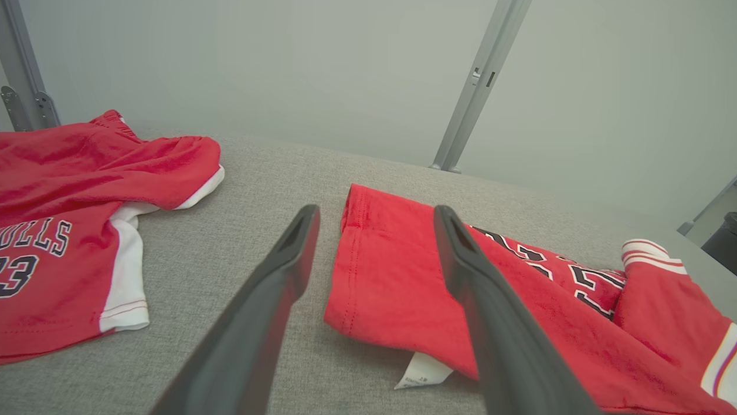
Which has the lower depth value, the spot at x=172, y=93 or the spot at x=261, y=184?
spot at x=261, y=184

